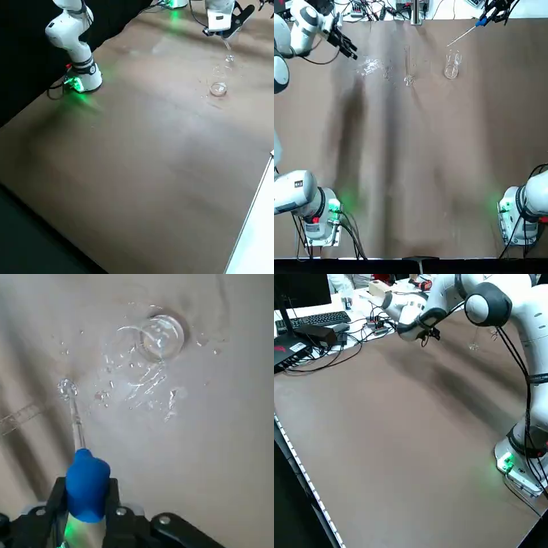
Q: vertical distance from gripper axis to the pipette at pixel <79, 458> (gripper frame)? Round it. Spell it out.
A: Two centimetres up
